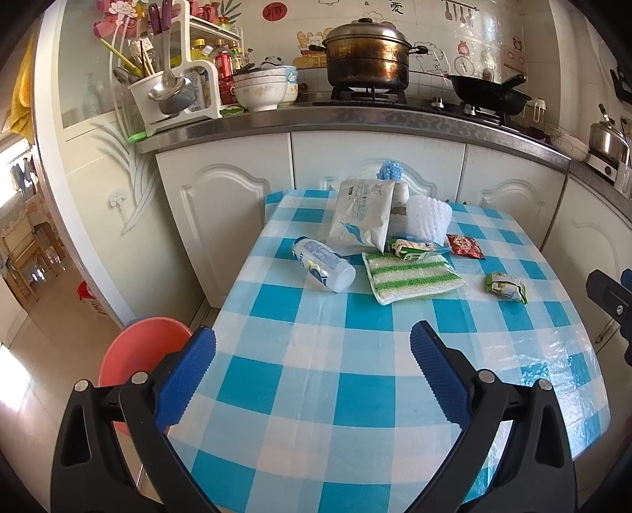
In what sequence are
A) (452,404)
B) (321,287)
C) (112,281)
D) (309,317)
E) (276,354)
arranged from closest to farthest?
1. (452,404)
2. (276,354)
3. (309,317)
4. (321,287)
5. (112,281)

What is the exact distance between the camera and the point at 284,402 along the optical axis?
19.6 centimetres

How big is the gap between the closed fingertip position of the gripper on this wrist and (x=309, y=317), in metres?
0.150

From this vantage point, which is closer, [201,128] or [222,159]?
[201,128]

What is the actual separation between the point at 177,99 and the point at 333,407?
0.644 m

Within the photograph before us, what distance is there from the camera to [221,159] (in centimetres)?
53.9

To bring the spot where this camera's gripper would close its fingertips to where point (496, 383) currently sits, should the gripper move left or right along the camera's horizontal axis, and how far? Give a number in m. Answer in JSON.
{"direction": "right", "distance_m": 0.062}

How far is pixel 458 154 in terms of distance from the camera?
45.4cm

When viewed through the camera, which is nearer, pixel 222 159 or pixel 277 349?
pixel 277 349

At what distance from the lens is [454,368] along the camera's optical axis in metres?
0.069

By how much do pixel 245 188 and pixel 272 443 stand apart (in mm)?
556

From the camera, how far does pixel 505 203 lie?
1.632 feet

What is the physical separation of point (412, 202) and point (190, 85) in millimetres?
550

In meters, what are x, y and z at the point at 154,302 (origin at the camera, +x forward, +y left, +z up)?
(0.687, 0.536, -0.153)

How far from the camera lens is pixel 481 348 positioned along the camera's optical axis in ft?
0.727

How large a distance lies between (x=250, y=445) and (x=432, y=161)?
0.601 meters

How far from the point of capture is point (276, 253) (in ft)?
1.232

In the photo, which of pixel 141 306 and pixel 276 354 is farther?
pixel 141 306

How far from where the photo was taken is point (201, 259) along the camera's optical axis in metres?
0.760

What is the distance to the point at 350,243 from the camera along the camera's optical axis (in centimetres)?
34.0

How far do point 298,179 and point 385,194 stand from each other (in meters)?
0.266

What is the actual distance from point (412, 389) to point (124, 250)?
2.474ft

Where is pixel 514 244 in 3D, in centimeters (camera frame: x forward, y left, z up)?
(38.0, -42.9, 2.7)

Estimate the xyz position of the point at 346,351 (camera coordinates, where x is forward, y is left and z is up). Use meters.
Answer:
(0.239, -0.036, -0.098)

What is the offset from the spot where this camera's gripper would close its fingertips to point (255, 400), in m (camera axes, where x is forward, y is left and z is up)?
(0.066, 0.054, -0.100)

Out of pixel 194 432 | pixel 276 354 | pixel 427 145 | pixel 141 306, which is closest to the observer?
pixel 194 432

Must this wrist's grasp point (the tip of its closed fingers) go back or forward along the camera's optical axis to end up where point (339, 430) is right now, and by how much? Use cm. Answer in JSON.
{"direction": "forward", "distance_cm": 4.2}
